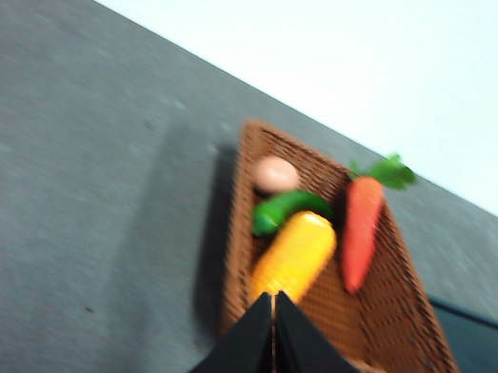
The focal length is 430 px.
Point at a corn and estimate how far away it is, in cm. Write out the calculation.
Position in the image: (294, 254)
Edges: (270, 247), (315, 279)
Span in pixels = sqrt((315 - 270)^2 + (279 - 247)^2) = 55 px
Real span: about 4.5 cm
Distance = focal length * real span / span in pixels = 430 * 4.5 / 55 = 35.2 cm
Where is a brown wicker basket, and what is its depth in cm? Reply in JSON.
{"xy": [395, 336], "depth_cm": 37.0}
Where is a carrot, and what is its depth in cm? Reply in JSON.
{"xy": [361, 230], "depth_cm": 45.2}
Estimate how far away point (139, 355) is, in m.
0.271
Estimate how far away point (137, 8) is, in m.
0.664
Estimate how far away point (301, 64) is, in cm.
74.7
